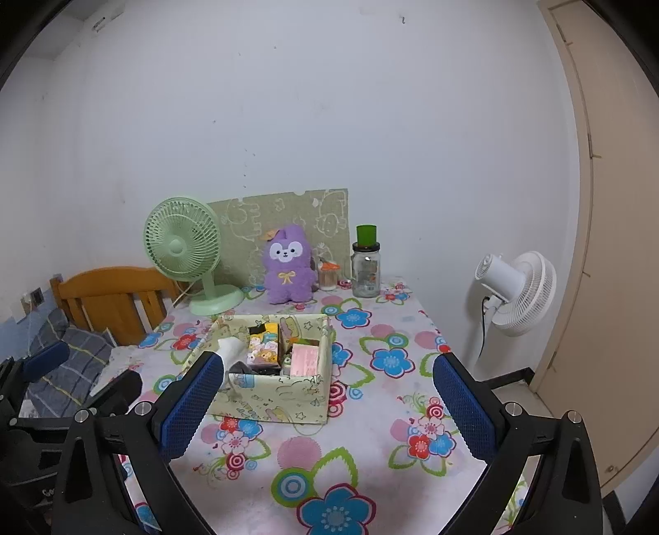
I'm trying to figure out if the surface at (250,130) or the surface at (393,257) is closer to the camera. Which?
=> surface at (250,130)
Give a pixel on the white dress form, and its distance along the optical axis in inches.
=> no white dress form in this image
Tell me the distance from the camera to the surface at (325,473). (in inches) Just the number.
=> 9.5
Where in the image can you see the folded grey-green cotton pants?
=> can't see any folded grey-green cotton pants
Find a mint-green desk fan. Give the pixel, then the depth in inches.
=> (181,246), 20.2 in
